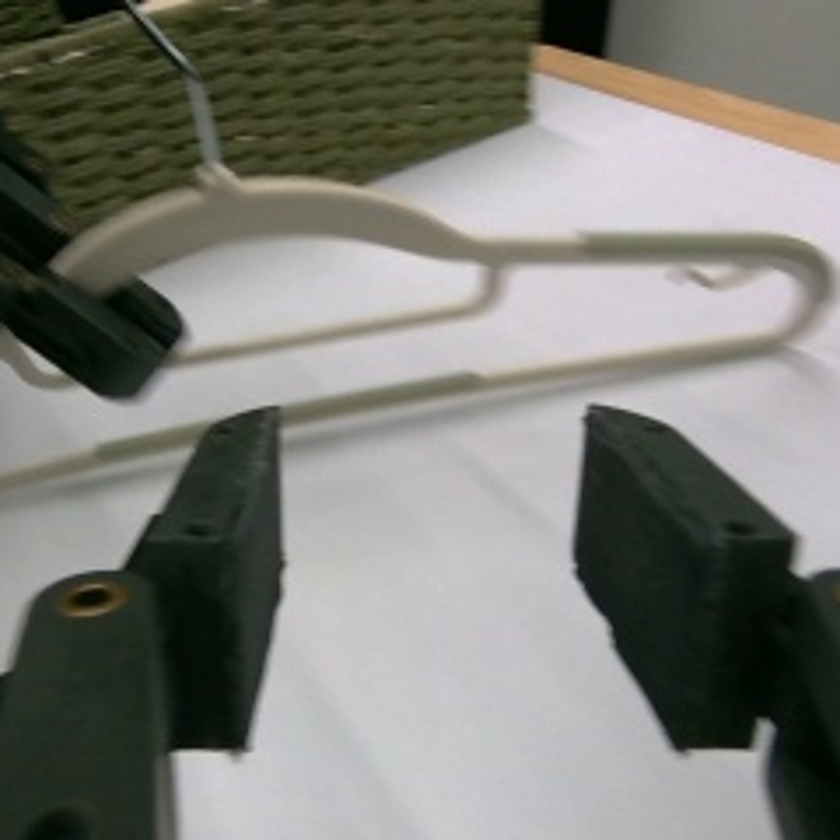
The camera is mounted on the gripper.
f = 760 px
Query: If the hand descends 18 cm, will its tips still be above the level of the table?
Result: no
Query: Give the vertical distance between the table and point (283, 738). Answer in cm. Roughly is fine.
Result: 0 cm
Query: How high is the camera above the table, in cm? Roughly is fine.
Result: 20 cm
